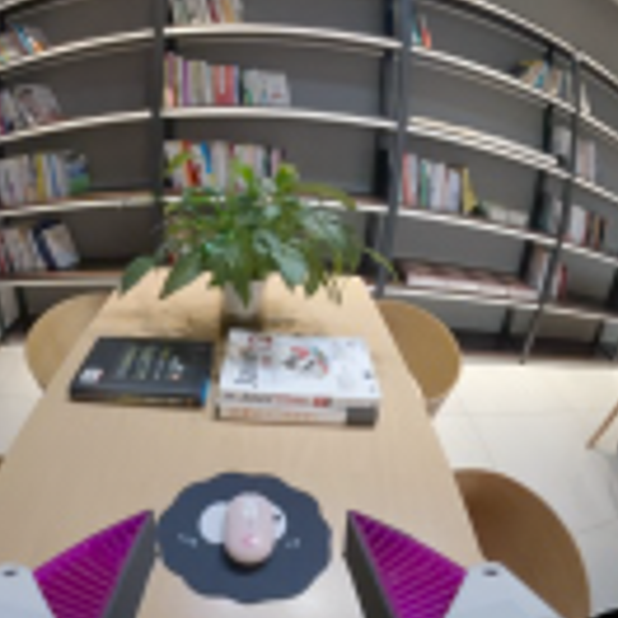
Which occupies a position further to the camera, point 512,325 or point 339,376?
point 512,325

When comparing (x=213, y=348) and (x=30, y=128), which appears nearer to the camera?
(x=213, y=348)

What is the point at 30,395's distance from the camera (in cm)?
169.6

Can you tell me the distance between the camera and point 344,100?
6.535ft

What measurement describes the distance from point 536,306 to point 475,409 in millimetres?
844

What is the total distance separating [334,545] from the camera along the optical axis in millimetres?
449

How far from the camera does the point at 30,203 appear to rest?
1782mm

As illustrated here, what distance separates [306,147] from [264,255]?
1626 mm

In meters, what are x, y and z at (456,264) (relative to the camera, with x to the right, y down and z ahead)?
(0.957, -0.304, 2.522)

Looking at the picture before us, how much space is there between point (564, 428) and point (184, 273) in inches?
86.81

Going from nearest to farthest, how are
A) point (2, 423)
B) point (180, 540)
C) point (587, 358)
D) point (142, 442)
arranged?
point (180, 540)
point (142, 442)
point (2, 423)
point (587, 358)

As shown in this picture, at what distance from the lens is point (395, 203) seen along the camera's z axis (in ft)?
6.337

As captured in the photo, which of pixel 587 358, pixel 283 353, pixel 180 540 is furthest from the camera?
pixel 587 358

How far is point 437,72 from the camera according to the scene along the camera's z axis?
6.367ft

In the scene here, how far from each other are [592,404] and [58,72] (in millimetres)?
3811

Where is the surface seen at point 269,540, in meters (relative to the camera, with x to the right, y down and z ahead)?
(-0.038, 0.261, 0.412)

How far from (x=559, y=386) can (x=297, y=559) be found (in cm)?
255.8

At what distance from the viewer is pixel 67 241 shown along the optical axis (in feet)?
6.685

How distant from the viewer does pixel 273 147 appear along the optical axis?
195.4 cm

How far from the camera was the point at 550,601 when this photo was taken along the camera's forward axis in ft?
1.407

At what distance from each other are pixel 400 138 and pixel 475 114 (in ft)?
2.317

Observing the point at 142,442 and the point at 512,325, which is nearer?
the point at 142,442

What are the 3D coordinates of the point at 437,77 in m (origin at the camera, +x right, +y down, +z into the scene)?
(0.773, -1.319, 1.953)
